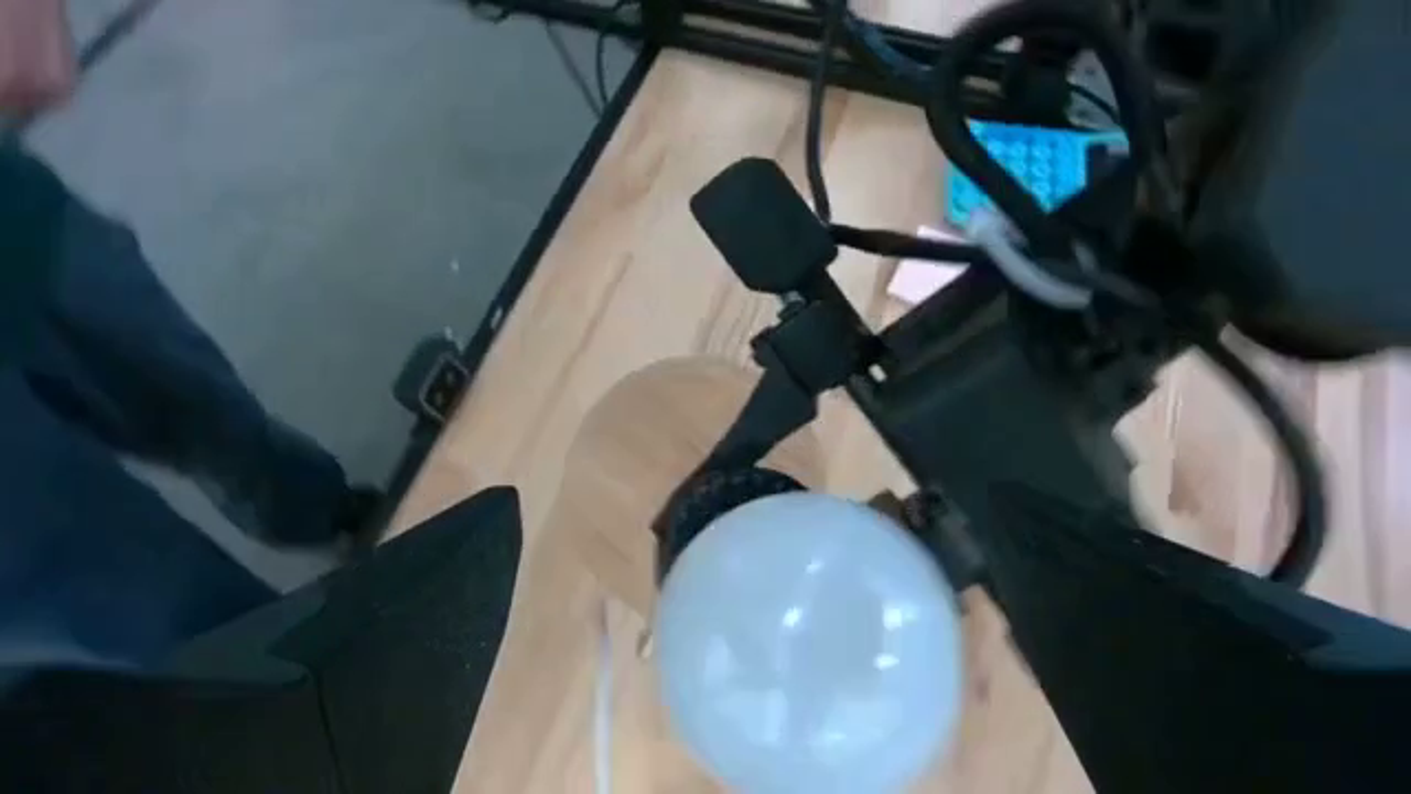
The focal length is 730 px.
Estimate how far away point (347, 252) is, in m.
1.647
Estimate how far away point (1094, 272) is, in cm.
17.1
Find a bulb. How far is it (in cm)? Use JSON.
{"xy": [805, 629], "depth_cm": 12.6}
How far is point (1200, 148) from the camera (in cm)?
15.6
